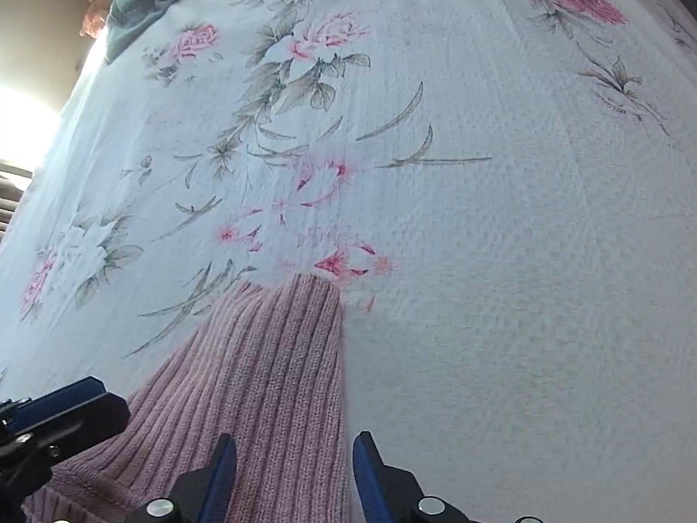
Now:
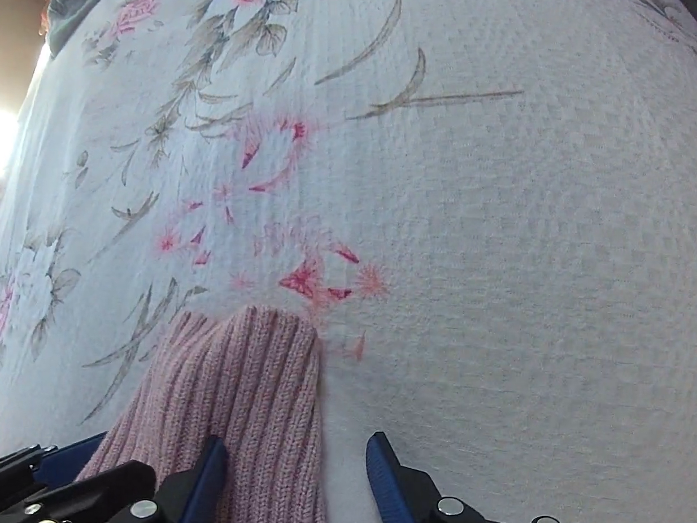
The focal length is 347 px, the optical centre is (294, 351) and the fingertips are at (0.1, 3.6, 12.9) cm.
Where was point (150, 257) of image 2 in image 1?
[210, 243]
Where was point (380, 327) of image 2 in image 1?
[386, 291]
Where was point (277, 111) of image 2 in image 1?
[327, 154]
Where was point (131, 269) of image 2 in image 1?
[193, 250]
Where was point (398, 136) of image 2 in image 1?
[409, 181]
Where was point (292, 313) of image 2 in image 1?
[326, 280]
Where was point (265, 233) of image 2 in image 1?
[308, 233]
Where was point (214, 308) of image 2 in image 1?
[262, 281]
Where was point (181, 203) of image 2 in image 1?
[243, 208]
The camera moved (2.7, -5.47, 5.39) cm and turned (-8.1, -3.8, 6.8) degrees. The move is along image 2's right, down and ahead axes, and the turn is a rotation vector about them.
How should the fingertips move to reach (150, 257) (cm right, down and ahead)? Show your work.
In image 1: (210, 243)
Lens distortion: too large to triangulate
Depth by eye ~ 18.7 cm
Right of the camera ~ -8.5 cm
Down from the camera ~ -5.5 cm
Offset = (right, down, depth) - fingertips = (-8.5, -5.5, 18.7) - (0.1, 3.6, 12.9) = (-8.6, -9.1, 5.8) cm
Between the fingers? no
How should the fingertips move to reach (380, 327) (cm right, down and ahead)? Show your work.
In image 1: (386, 291)
Lens distortion: small
Without the rotation = (386, 291) rotated by (8.1, 3.8, -6.8) degrees = (404, 224)
Disparity in y = 224 - 327 = -103 px
Pixels from centre = 224 - 351 = -127 px
Depth = (focal length * move down - pixels from centre * move ahead) / disparity = (347 * (-5.47) - (-127) * 5.39) / (-103) = (-1898.09 - (-684.53)) / (-103) = -1213.56 / (-103) = 11.8 cm
Right of the camera = (x - centre x) * depth / focal length = (380 - 294) * 11.8 / 347 = 2.9 cm
Down from the camera = (y - centre y) * depth / focal length = (327 - 351) * 11.8 / 347 = -0.8 cm
Offset = (right, down, depth) - fingertips = (2.9, -0.8, 11.8) - (0.1, 3.6, 12.9) = (2.8, -4.4, -1.1) cm
Between the fingers? no
